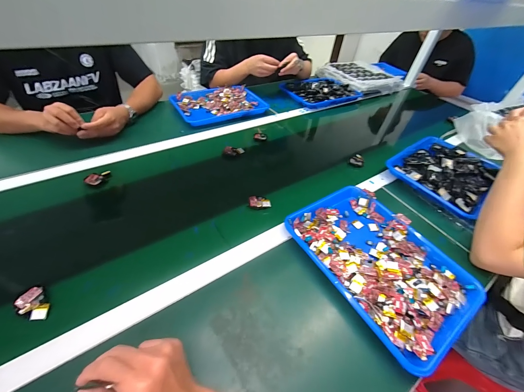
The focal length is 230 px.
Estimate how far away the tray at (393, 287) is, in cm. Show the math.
Edges: (301, 208), (446, 354)
Real size ≈ 42.0 cm
Apparent size = √((446 − 301)² + (354 − 208)²) = 206 px
Distance = focal length × real size / apparent size = 230 × 42.0 / 206 = 46.9 cm
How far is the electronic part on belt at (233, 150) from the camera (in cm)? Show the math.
Edges: (223, 150), (244, 152)
Real size ≈ 6.5 cm
Apparent size = √((244 − 223)² + (152 − 150)²) = 21 px
Distance = focal length × real size / apparent size = 230 × 6.5 / 21 = 71.2 cm
